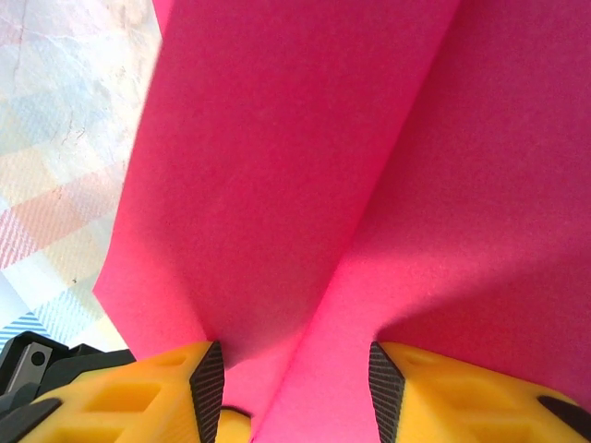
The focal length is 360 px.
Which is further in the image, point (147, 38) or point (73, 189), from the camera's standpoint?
point (73, 189)

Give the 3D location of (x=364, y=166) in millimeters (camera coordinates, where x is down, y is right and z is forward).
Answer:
(-10, 13, 65)

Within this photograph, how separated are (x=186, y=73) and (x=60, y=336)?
0.583 m

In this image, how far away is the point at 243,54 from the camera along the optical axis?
0.201 ft

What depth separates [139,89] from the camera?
0.098 meters

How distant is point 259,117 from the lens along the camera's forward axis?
6.5 centimetres

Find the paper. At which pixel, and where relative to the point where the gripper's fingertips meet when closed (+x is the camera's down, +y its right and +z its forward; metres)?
(305, 166), offset (-0.045, 0.001, -0.026)

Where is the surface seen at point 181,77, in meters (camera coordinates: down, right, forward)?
(-0.027, -0.020, 0.067)

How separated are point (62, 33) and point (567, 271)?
0.139m

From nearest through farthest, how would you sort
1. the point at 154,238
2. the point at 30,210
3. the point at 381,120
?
the point at 381,120 < the point at 154,238 < the point at 30,210

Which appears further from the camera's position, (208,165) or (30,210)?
(30,210)

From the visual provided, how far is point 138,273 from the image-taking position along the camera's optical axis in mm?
92

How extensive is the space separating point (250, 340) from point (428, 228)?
5.3 centimetres

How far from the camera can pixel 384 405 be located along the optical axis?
0.260ft

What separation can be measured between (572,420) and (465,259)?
0.094 ft

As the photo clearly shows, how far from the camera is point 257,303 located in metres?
0.085

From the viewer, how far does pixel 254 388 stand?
105 millimetres

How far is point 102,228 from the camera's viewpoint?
174 mm
